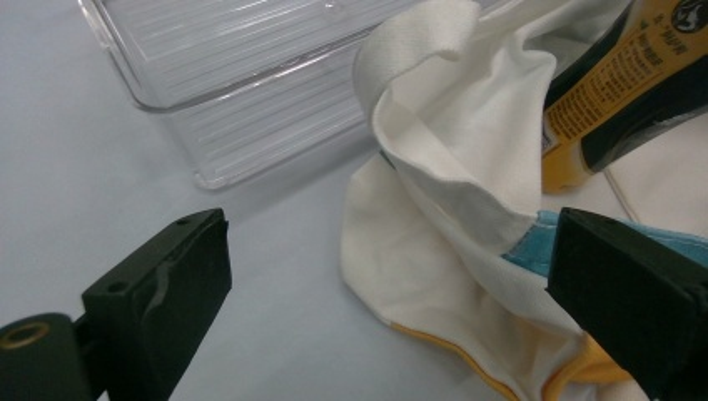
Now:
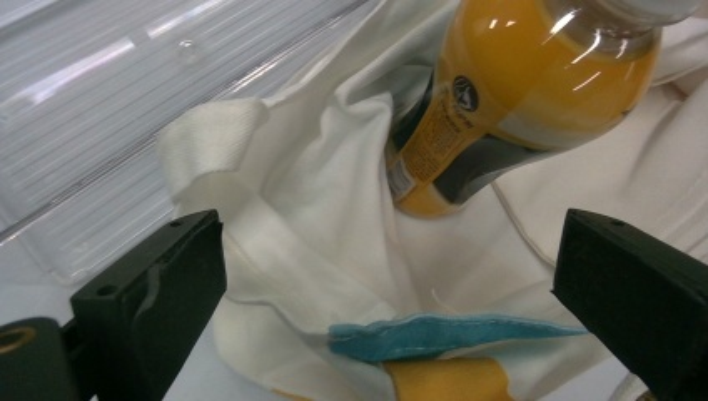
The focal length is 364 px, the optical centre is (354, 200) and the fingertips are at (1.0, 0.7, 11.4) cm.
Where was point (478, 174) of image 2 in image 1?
[645, 125]
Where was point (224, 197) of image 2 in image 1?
[394, 115]
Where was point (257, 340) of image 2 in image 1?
[386, 268]
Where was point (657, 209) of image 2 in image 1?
out of view
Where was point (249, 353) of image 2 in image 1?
[374, 280]
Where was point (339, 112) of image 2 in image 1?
[509, 56]
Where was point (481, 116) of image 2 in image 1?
[703, 36]
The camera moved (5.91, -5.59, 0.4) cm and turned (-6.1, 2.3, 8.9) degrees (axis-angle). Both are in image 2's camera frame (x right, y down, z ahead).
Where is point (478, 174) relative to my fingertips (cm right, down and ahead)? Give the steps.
In image 1: (645, 125)
Lens distortion: small
Corrected for the turn = (645, 125) rotated by (6.1, -2.3, -8.9) degrees = (613, 43)
Parallax in x = 613 − 478 = 135 px
Pixels from centre = 613 − 354 = 259 px
Depth = (focal length × move right − pixels from centre × move ahead) / parallax = (364 × 5.91 − 259 × 0.4) / 135 = (2151.24 − 103.6) / 135 = 2047.64 / 135 = 15.2 cm
Right of the camera = (x − centre x) × depth / focal length = (478 − 354) × 15.2 / 364 = 5.2 cm
Down from the camera = (y − centre y) × depth / focal length = (174 − 200) × 15.2 / 364 = -1.1 cm
Offset = (right, down, depth) − fingertips = (5.2, -1.1, 15.2) − (1.0, 0.7, 11.4) = (4.2, -1.8, 3.8) cm
Is that point where the fingertips would close? no
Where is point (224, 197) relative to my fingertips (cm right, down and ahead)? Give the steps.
In image 1: (394, 115)
Lens distortion: small
Corrected for the turn = (394, 115) rotated by (6.1, -2.3, -8.9) degrees = (363, 69)
Parallax in x = 363 − 224 = 139 px
Pixels from centre = 363 − 354 = 9 px
Depth = (focal length × move right − pixels from centre × move ahead) / parallax = (364 × 5.91 − 9 × 0.4) / 139 = (2151.24 − 3.6) / 139 = 2147.64 / 139 = 15.5 cm
Right of the camera = (x − centre x) × depth / focal length = (224 − 354) × 15.5 / 364 = -5.5 cm
Down from the camera = (y − centre y) × depth / focal length = (197 − 200) × 15.5 / 364 = -0.1 cm
Offset = (right, down, depth) − fingertips = (-5.5, -0.1, 15.5) − (1.0, 0.7, 11.4) = (-6.5, -0.8, 4.1) cm
Is that point where the fingertips would close? no
